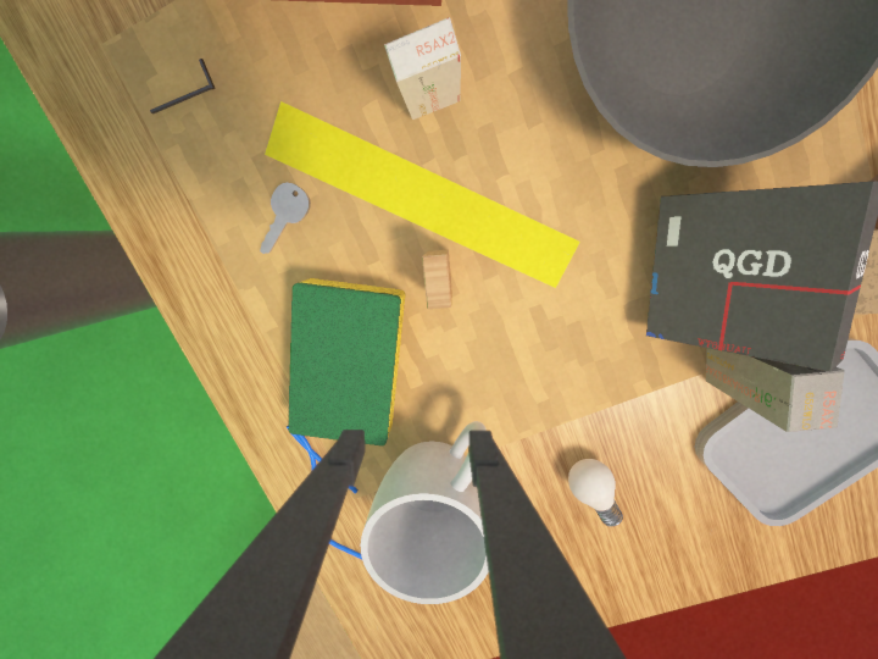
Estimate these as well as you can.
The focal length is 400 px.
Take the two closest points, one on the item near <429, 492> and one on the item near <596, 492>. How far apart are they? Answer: roughly 65 mm
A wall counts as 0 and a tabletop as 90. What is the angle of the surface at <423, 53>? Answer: roughly 90°
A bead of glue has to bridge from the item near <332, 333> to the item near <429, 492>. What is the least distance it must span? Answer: roughly 17 mm
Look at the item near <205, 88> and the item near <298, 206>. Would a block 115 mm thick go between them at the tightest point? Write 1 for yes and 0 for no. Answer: 0
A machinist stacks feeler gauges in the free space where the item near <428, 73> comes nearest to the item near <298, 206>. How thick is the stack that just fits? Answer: roughly 86 mm
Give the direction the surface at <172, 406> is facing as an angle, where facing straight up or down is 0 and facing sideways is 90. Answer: roughly 90°
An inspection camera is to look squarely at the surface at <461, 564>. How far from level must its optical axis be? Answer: roughly 2°
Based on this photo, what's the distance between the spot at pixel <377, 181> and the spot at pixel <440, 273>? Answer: roughly 87 mm
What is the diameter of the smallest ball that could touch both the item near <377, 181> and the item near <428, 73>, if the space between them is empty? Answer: roughly 24 mm
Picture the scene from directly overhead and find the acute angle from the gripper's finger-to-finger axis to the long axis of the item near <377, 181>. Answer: roughly 24°
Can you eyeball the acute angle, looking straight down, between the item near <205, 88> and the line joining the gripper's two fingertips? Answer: roughly 19°
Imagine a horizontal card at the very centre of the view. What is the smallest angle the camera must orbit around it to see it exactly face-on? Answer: roughly 15°
